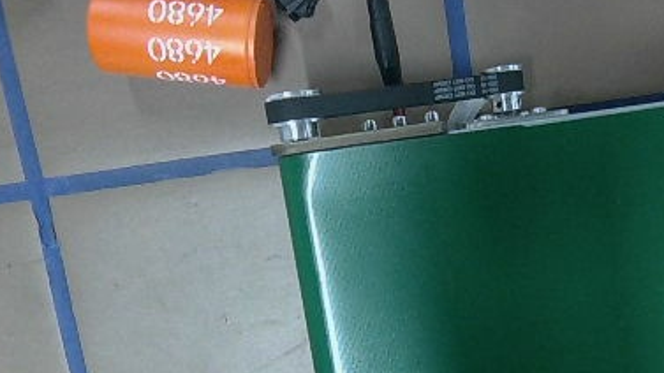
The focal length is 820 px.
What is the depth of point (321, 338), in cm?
39.0
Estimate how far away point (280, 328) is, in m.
0.461
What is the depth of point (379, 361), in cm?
39.0
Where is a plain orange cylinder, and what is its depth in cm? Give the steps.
Location: (166, 32)
Opposite edges: (86, 25), (274, 42)
Size in the image = sqrt((274 - 86)^2 + (42 - 25)^2) = 189 px
Real size ≈ 8.8 cm
Distance from the camera = focal length * real size / size in the image = 820 * 8.8 / 189 = 38.2 cm
